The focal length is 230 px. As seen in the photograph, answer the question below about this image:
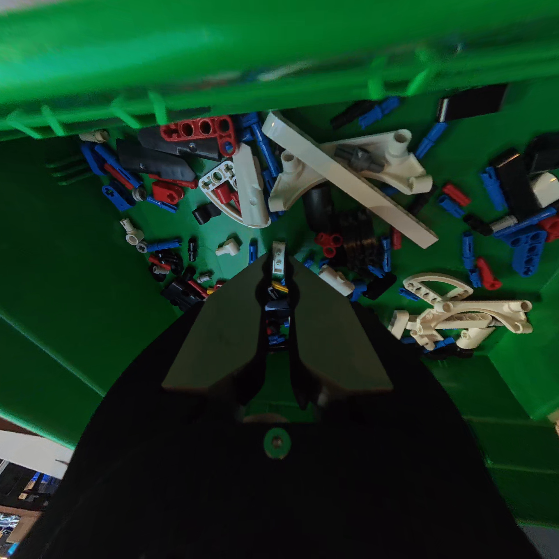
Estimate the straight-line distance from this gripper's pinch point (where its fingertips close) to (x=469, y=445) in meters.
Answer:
0.12

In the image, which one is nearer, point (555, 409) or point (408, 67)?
point (408, 67)

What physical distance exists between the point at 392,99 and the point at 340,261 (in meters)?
0.08

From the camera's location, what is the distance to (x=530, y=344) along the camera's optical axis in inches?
6.30

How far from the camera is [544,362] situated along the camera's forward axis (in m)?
0.15

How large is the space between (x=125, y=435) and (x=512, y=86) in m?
0.17

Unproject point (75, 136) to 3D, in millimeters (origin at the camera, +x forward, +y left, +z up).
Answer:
(115, 100, 70)

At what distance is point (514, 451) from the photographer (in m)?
0.15

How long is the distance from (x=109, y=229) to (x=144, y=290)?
0.153ft

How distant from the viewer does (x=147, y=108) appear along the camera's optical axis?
1.72 inches

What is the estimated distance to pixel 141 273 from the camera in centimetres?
16.2

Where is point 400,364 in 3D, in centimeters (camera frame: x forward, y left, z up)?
(7.1, -3.6, -2.6)

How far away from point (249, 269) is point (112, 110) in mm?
79

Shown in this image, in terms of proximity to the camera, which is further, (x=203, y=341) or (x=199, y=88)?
(x=203, y=341)

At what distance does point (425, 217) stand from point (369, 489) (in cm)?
12.6

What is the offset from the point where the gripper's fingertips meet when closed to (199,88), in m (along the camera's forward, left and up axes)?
(-0.113, 0.013, 0.017)

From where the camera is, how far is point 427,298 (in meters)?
0.16

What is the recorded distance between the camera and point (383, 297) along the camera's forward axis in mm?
167

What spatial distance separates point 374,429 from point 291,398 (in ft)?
0.48

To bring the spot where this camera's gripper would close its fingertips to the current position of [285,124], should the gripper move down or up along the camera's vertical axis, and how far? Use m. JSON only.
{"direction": "up", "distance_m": 0.048}

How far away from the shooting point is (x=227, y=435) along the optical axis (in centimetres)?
5.1

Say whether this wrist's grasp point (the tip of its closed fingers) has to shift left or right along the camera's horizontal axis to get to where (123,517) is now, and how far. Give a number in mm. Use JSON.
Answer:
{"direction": "left", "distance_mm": 27}

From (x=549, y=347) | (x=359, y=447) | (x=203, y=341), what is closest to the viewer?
(x=359, y=447)

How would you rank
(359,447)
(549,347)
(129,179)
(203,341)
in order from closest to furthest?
1. (359,447)
2. (203,341)
3. (129,179)
4. (549,347)

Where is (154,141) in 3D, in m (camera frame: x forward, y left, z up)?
(0.108, 0.058, 0.064)

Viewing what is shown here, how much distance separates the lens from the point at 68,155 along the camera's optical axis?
113 mm

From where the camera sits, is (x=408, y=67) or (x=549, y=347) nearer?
(x=408, y=67)
